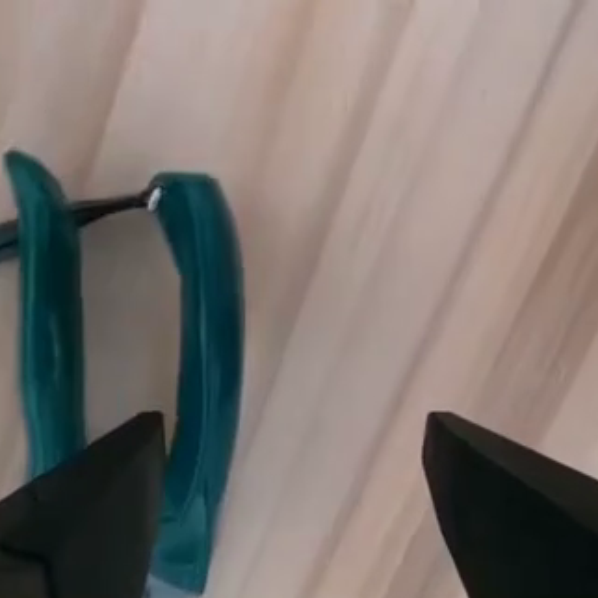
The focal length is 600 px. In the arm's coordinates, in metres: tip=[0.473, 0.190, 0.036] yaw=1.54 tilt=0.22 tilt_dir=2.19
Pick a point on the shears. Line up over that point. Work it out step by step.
Shears: at (194, 335)
Going straight down, the gripper lands at: (255, 380)
Error right in the image ≈ -0.017 m
Error up in the image ≈ 0.016 m
Image right, in the arm's axes = (cos(yaw), sin(yaw)) = (cos(1.54), sin(1.54)) = (0.031, 1.000)
Image up, in the arm's axes = (-sin(yaw), cos(yaw)) = (-1.000, 0.031)
Move = error right × image right + error up × image up = -0.017 × (0.031, 1.000) + 0.016 × (-1.000, 0.031) = (-0.017, -0.017) m
Target = tip + move = (0.473, 0.190) + (-0.017, -0.017) = (0.456, 0.173) m
Distance to move = √((-0.017)² + (-0.017)²) = 0.024 m
Already lined up (within 0.02 m)? 0.024 ≥ 0.02, so no
